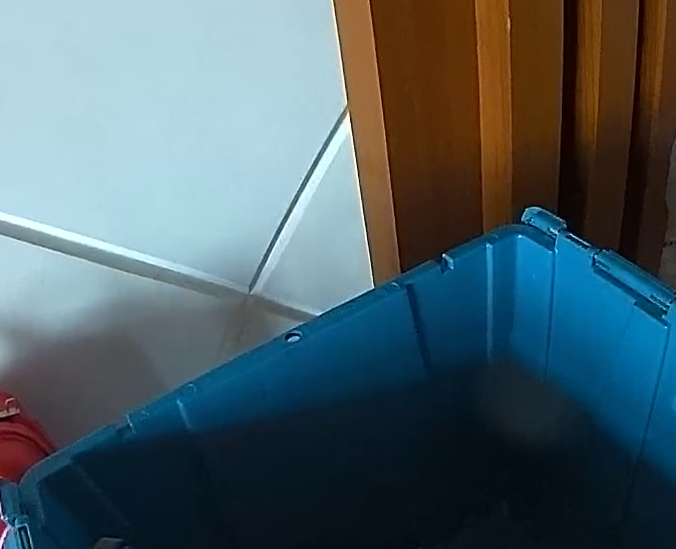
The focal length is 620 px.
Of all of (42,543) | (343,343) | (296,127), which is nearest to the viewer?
(42,543)

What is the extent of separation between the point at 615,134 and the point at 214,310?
20.55 inches

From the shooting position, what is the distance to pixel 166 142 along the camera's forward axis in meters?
0.566

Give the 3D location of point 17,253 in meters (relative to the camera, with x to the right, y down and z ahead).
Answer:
(-0.299, -0.029, 0.521)

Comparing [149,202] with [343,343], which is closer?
[343,343]

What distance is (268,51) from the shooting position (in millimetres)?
582

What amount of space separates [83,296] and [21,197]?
4.88 inches

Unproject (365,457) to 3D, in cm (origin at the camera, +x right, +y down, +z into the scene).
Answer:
(2.0, 13.5, 44.3)

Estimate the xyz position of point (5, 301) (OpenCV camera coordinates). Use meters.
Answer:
(-0.320, 0.015, 0.532)

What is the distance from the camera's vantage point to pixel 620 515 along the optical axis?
0.421 m

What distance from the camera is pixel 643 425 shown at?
0.378 metres

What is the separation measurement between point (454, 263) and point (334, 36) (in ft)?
1.039

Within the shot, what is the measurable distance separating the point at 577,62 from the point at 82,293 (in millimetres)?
578

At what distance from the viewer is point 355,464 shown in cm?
43.9

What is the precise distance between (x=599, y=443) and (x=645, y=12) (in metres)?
0.545

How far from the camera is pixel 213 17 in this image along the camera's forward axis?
536mm

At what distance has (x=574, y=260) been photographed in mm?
404

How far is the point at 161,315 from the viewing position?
64.1 cm

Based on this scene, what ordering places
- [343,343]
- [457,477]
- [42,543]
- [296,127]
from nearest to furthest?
[42,543], [343,343], [457,477], [296,127]

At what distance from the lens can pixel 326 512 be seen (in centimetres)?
44.2

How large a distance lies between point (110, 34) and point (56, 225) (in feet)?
0.590

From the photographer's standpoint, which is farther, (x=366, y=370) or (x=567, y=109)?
(x=567, y=109)

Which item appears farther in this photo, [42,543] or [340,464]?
[340,464]
